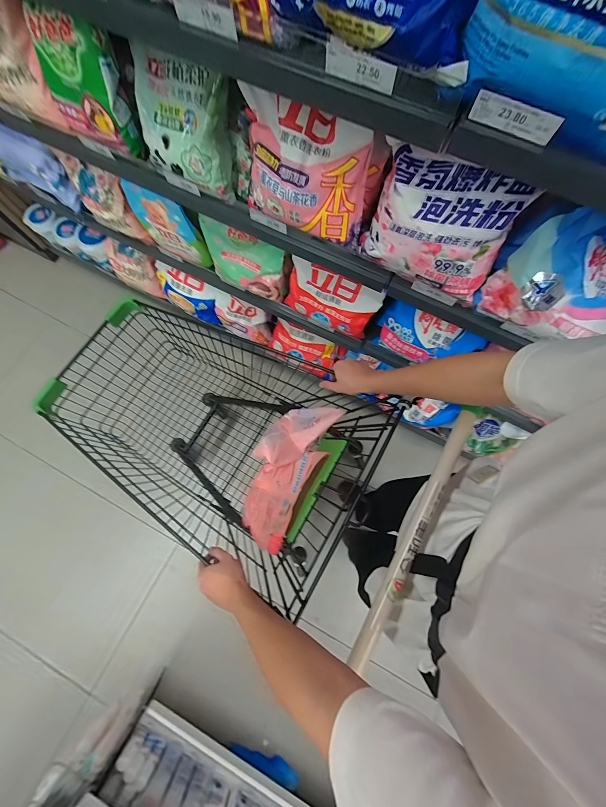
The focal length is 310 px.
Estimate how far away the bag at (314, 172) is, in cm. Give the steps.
Endpoints: (237, 84), (373, 135)
Actual size ≈ 28.5 cm
Apparent size = √((373 − 237)² + (135 − 84)²) = 145 px
Distance = focal length × actual size ÷ apparent size = 310 × 28.5 ÷ 145 = 60.9 cm
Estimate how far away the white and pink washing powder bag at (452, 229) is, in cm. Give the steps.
Endpoints: (386, 136), (541, 195)
Actual size ≈ 31.9 cm
Apparent size = √((541 − 386)² + (195 − 136)²) = 166 px
Distance = focal length × actual size ÷ apparent size = 310 × 31.9 ÷ 166 = 59.6 cm
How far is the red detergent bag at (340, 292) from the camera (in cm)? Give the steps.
Endpoints: (290, 275), (377, 312)
Actual size ≈ 29.1 cm
Apparent size = √((377 − 290)² + (312 − 275)²) = 95 px
Distance = focal length × actual size ÷ apparent size = 310 × 29.1 ÷ 95 = 95.0 cm
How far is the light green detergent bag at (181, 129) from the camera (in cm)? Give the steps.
Endpoints: (131, 41), (231, 199)
Actual size ≈ 43.2 cm
Apparent size = √((231 − 131)² + (199 − 41)²) = 187 px
Distance = focal length × actual size ÷ apparent size = 310 × 43.2 ÷ 187 = 71.6 cm
